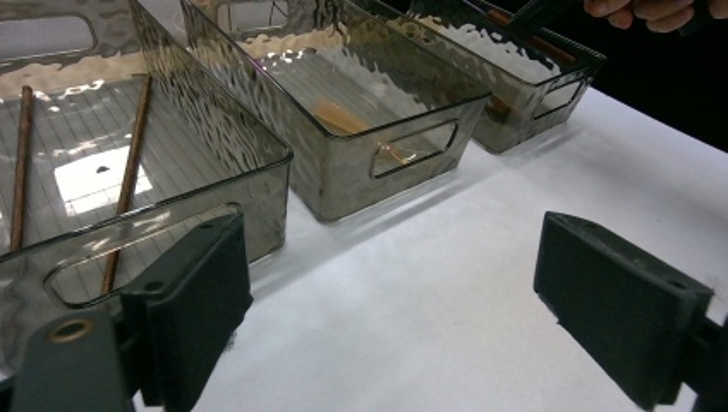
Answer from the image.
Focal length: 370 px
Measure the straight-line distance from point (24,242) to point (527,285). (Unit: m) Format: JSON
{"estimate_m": 0.316}
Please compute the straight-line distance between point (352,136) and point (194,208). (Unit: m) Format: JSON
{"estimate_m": 0.095}
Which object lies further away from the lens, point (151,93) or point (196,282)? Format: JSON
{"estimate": "point (151,93)"}
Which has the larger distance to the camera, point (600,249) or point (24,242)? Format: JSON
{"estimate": "point (24,242)"}
